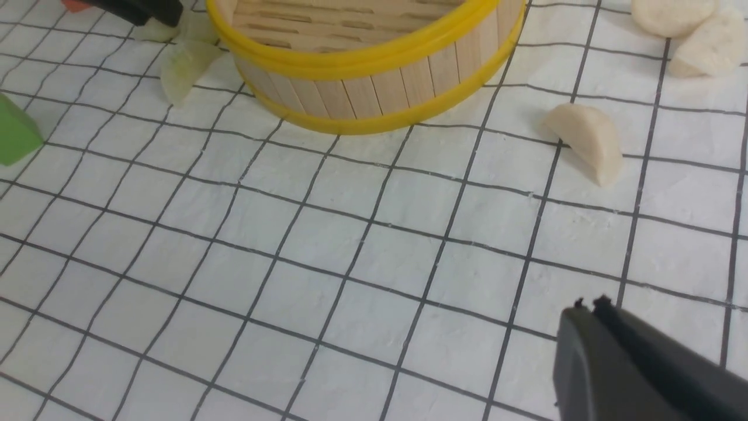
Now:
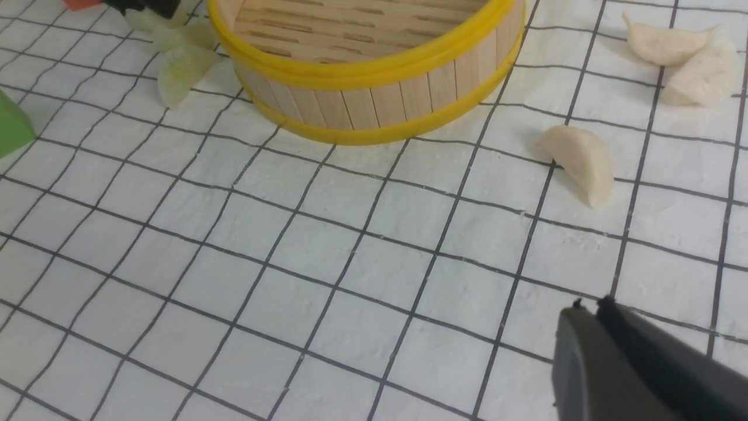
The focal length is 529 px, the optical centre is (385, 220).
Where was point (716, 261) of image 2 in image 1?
[730, 233]
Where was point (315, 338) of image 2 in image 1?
[328, 329]
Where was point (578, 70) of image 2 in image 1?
[582, 46]
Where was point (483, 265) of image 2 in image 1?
[493, 249]
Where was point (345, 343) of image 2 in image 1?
[358, 333]
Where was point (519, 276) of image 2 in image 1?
[529, 258]
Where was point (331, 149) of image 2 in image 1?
[335, 139]
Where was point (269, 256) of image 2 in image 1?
[279, 249]
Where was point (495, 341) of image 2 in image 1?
[508, 324]
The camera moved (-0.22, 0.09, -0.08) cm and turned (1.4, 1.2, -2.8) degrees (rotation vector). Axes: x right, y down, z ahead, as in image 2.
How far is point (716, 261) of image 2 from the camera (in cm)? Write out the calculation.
In image 1: (730, 233)
Lens distortion: small
Without the rotation = (730, 233) rotated by (-1.4, -1.2, 2.8) degrees = (714, 262)
Disparity in x = 714 - 716 = -2 px, too small to triangulate
Estimated depth: about 28.3 cm
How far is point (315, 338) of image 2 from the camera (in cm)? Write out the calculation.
In image 1: (328, 329)
Lens distortion: small
Without the rotation = (328, 329) rotated by (-1.4, -1.2, 2.8) degrees = (311, 340)
Disparity in x = 311 - 315 = -4 px, too small to triangulate
Estimated depth: about 29.7 cm
